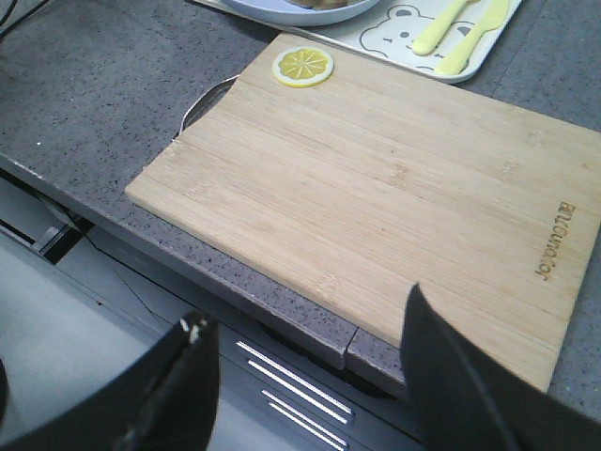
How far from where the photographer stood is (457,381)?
79 millimetres

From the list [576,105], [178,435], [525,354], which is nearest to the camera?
[178,435]

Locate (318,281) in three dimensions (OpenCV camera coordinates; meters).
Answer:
(0.015, 0.046, 0.318)

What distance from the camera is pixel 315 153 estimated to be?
38.3 centimetres

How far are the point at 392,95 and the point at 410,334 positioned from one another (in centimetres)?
34.4

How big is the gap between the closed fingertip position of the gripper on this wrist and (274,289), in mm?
213

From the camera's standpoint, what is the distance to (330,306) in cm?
31.1

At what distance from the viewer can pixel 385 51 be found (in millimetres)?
472

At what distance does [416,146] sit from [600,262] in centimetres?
15.6

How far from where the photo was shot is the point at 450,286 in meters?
0.310

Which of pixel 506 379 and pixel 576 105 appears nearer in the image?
pixel 506 379

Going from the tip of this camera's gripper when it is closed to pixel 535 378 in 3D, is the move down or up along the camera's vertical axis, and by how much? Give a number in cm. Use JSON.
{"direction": "down", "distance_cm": 6.4}

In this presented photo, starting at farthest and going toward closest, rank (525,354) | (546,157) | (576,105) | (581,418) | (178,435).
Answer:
(576,105)
(546,157)
(525,354)
(178,435)
(581,418)

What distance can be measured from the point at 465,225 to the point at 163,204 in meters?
0.228

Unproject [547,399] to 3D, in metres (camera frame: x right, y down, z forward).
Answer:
(0.039, 0.028, 0.072)

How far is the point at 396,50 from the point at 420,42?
0.078ft

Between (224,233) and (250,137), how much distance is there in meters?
0.097

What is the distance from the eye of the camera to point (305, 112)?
1.348ft

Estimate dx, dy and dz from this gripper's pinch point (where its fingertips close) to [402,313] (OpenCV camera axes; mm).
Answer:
(65, 32, 185)

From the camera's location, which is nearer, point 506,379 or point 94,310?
point 506,379

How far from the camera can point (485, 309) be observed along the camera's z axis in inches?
11.81

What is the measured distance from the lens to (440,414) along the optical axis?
8.8 cm

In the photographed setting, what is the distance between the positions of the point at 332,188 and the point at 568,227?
0.169 meters

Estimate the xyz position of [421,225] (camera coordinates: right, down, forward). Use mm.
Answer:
(90, 8, 338)

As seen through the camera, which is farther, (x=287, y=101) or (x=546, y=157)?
(x=287, y=101)

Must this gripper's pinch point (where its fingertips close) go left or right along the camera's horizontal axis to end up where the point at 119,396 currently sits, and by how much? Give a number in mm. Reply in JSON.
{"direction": "left", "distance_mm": 32}

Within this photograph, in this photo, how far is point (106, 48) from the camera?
508 millimetres
